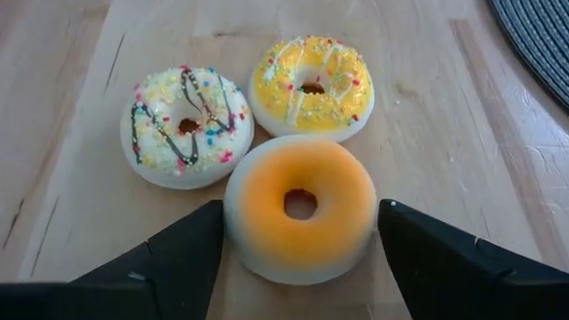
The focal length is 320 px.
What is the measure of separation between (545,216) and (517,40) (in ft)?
0.29

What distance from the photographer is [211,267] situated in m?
0.09

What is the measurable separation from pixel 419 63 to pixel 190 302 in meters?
0.14

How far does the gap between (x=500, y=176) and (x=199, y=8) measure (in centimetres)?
16.0

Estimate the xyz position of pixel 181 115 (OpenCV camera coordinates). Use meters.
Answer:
(-0.037, -0.016, 0.114)

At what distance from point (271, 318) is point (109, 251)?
0.196 feet

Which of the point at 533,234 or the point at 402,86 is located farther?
the point at 402,86

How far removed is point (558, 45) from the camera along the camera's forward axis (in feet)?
0.51

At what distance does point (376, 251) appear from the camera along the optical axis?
10.9 centimetres

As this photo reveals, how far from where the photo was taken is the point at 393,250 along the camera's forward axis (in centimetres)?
10.3

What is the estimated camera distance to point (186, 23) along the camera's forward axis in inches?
6.35

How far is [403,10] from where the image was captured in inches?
6.67

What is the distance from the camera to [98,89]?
14.0 cm

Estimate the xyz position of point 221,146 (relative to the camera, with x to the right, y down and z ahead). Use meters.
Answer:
(-0.021, -0.005, 0.107)

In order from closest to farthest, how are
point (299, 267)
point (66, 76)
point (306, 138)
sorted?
point (299, 267) → point (306, 138) → point (66, 76)

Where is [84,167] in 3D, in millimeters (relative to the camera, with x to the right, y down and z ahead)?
(-78, 3, 122)

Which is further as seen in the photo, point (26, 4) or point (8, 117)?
point (26, 4)

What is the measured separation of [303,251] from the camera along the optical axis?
0.296 feet

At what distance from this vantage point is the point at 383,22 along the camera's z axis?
16.4 centimetres

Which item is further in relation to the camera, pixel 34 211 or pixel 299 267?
pixel 34 211

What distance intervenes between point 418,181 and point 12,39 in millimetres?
199

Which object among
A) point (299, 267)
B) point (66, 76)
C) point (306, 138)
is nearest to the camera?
point (299, 267)

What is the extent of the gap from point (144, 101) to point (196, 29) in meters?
0.06
